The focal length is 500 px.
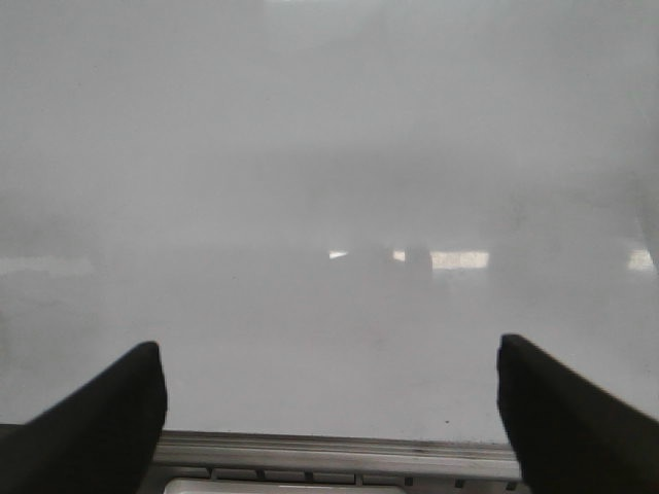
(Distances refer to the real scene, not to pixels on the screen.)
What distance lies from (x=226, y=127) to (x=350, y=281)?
11.3 cm

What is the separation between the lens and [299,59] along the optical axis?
0.28 m

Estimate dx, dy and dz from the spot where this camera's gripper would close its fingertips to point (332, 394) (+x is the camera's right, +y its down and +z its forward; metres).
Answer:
(-0.002, 0.059, 0.173)

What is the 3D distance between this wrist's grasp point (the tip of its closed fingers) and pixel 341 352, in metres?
0.17

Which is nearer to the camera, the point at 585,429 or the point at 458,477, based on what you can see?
the point at 585,429

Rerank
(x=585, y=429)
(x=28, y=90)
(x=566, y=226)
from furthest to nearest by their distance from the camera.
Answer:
(x=28, y=90) → (x=566, y=226) → (x=585, y=429)

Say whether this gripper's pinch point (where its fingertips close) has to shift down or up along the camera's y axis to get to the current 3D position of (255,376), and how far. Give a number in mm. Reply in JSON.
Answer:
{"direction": "down", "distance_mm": 49}

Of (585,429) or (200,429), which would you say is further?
(200,429)

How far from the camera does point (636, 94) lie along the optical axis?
10.56 inches

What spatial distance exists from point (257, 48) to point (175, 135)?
6.8cm

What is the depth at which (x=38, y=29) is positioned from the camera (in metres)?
0.29

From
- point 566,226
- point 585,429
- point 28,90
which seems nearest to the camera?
point 585,429

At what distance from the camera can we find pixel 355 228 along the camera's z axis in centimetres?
28.5

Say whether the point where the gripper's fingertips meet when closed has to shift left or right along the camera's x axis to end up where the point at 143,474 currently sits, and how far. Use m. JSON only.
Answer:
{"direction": "left", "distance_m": 0.039}

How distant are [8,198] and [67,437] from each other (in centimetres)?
27.7

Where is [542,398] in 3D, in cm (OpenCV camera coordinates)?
(3.9, 3.0, 9.5)

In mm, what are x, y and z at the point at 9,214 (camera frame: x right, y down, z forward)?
(-192, -13, 302)

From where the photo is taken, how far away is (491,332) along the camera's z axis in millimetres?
281

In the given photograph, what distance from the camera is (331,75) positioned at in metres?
0.28

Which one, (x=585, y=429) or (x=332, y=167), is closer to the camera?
(x=585, y=429)

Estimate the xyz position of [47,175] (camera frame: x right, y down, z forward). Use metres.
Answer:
(-0.168, -0.036, 0.298)

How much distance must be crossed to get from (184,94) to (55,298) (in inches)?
5.65

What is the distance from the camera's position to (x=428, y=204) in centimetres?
28.1

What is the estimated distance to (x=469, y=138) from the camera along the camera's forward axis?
0.28m

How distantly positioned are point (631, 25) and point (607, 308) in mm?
150

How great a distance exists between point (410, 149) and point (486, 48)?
6.6 cm

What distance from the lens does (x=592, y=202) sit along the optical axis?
0.897ft
